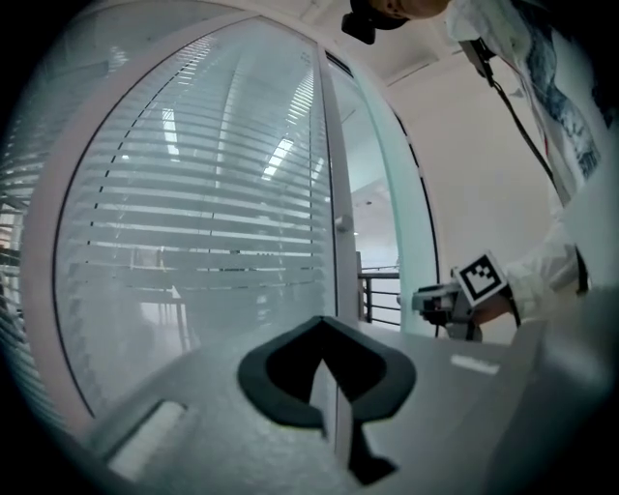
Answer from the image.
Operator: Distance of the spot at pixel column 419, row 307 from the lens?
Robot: 8.5 inches
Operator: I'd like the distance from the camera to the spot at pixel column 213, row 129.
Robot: 5.5 inches
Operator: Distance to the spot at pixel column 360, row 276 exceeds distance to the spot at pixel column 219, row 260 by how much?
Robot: 62.1 inches
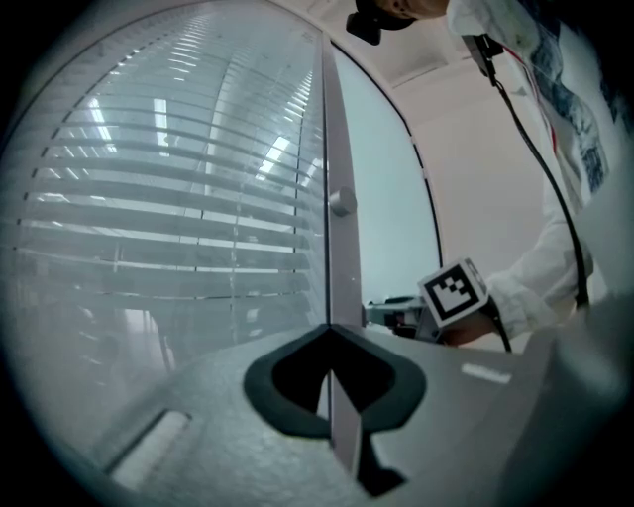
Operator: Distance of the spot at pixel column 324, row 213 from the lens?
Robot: 5.5 inches
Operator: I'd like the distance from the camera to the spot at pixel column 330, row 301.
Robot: 5.2 inches
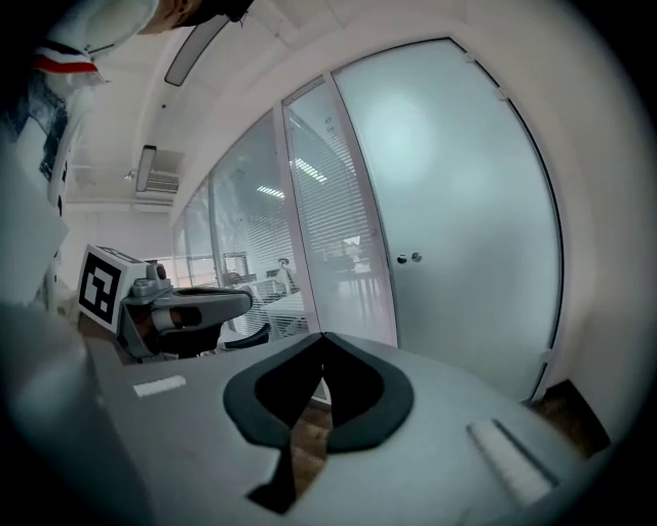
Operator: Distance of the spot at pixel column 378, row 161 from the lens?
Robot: 24.7 inches
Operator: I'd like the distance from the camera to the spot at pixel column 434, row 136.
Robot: 19.3 inches
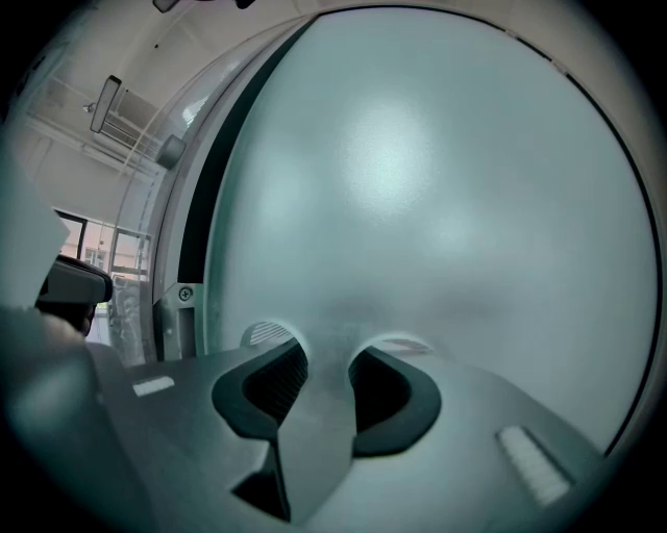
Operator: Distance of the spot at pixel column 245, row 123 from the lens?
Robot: 4.9 inches
